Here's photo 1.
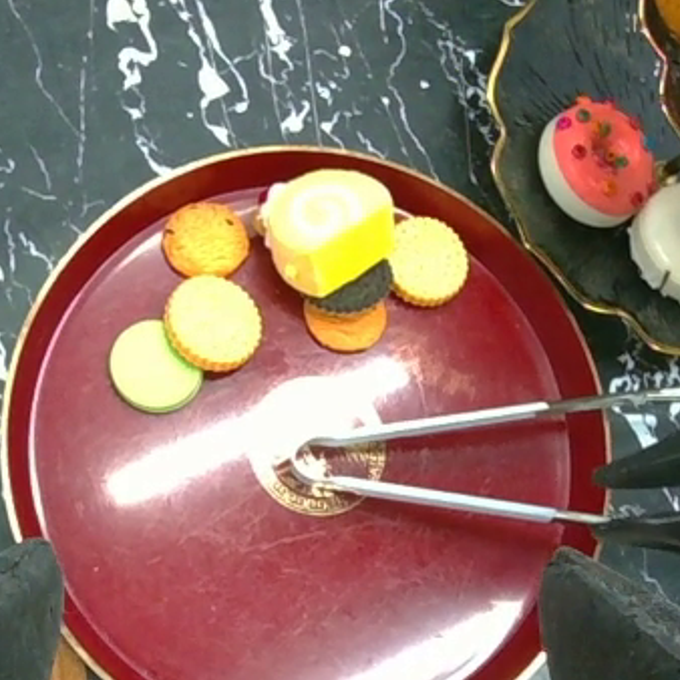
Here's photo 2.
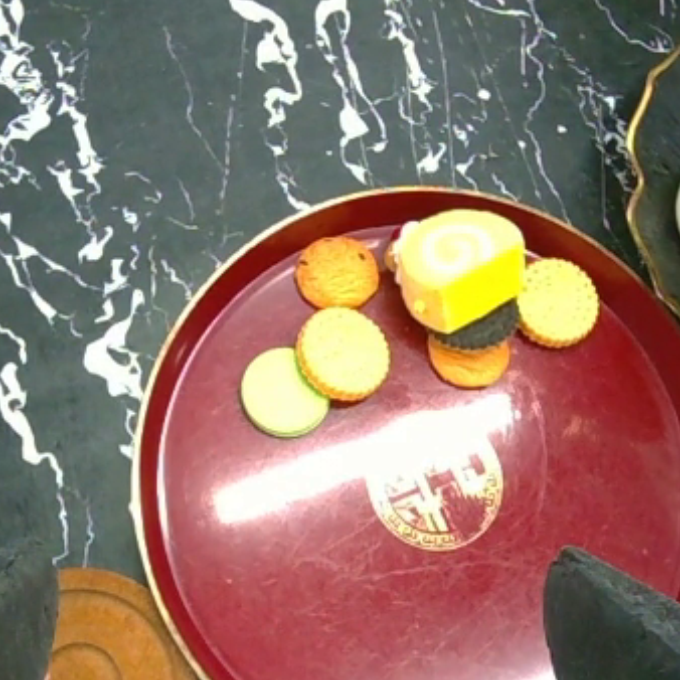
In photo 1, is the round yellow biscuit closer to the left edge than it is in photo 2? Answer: yes
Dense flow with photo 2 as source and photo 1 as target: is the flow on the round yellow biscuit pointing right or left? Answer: left
